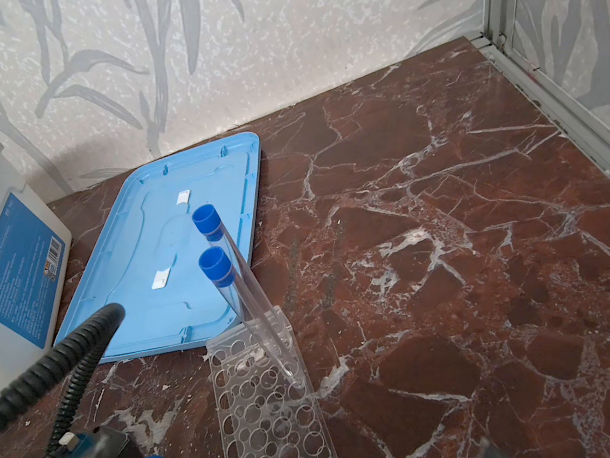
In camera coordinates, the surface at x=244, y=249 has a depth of 43 cm.
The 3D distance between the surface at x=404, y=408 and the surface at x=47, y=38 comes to 67 cm.
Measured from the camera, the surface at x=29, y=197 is 50 cm away.
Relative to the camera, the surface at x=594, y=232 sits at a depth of 32 cm.
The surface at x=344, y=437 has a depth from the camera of 27 cm.
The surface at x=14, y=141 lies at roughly 64 cm from the camera.
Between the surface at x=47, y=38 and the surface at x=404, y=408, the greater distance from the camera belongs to the surface at x=47, y=38.
